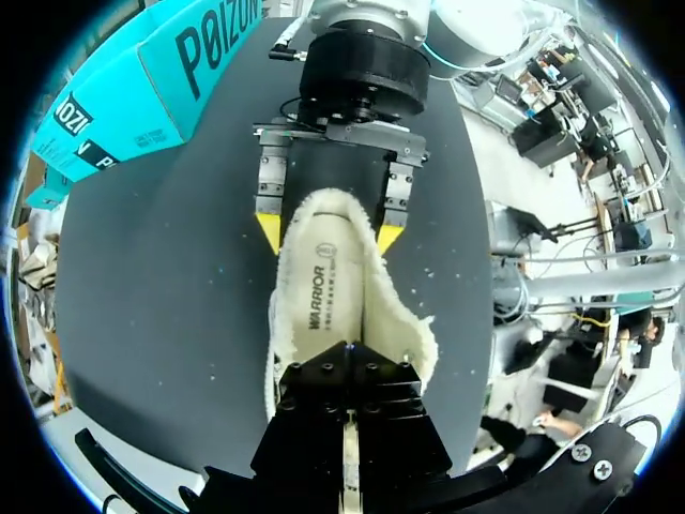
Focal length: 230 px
[request] Point column 359, row 278 is how far from the camera?
[reply] About 0.187 metres.
[request] Say the depth of point column 267, row 196.
[reply] About 0.157 metres.
[request] If you stretched a string from point column 267, row 196 straight to point column 382, row 161, how long would it be?
[reply] About 0.146 metres.
[request] Find the depth of point column 404, row 225.
[reply] About 0.185 metres.
[request] Along the viewing direction, how far away is point column 333, row 100?
[reply] About 0.101 metres.
